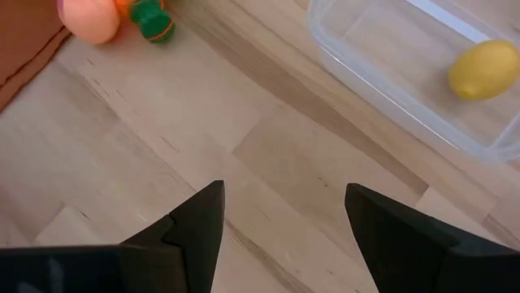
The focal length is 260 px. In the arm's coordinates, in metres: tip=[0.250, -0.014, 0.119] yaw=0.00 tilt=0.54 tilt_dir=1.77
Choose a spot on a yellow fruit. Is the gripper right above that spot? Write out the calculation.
Yellow fruit: at (484, 70)
Where the gripper would land: (287, 192)
Gap right in the picture ≈ 0.155 m
Gap up in the picture ≈ 0.093 m
Picture right, in the arm's axes = (cos(yaw), sin(yaw)) = (cos(0.00), sin(0.00)) = (1.000, 0.000)
Picture up, in the arm's axes = (-sin(yaw), cos(yaw)) = (0.000, 1.000)
Move = gap right × picture right + gap up × picture up = 0.155 × (1.000, 0.000) + 0.093 × (0.000, 1.000) = (0.155, 0.093) m
New position = tip + move = (0.250, -0.014) + (0.155, 0.093) = (0.405, 0.079) m
Distance to move = √(0.155² + 0.093²) = 0.181 m
Lined up (within 0.02 m)? 0.181 ≥ 0.02, so no
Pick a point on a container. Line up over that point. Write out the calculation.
Container: at (392, 41)
Where the gripper would land: (287, 192)
Gap right in the picture ≈ 0.103 m
Gap up in the picture ≈ 0.141 m
Picture right, in the arm's axes = (cos(yaw), sin(yaw)) = (cos(0.00), sin(0.00)) = (1.000, 0.000)
Picture up, in the arm's axes = (-sin(yaw), cos(yaw)) = (0.000, 1.000)
Move = gap right × picture right + gap up × picture up = 0.103 × (1.000, 0.000) + 0.141 × (0.000, 1.000) = (0.103, 0.141) m
New position = tip + move = (0.250, -0.014) + (0.103, 0.141) = (0.353, 0.127) m
Distance to move = √(0.103² + 0.141²) = 0.175 m
Already lined up (within 0.02 m)? 0.175 ≥ 0.02, so no
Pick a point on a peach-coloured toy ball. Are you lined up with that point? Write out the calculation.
Peach-coloured toy ball: at (89, 16)
Where the gripper would land: (287, 192)
Gap right in the picture ≈ -0.170 m
Gap up in the picture ≈ 0.154 m
Picture right, in the arm's axes = (cos(yaw), sin(yaw)) = (cos(0.00), sin(0.00)) = (1.000, 0.000)
Picture up, in the arm's axes = (-sin(yaw), cos(yaw)) = (0.000, 1.000)
Move = gap right × picture right + gap up × picture up = -0.170 × (1.000, 0.000) + 0.154 × (0.000, 1.000) = (-0.170, 0.154) m
New position = tip + move = (0.250, -0.014) + (-0.170, 0.154) = (0.080, 0.140) m
Distance to move = √((-0.170)² + 0.154²) = 0.229 m
Lined up (within 0.02 m)? 0.229 ≥ 0.02, so no
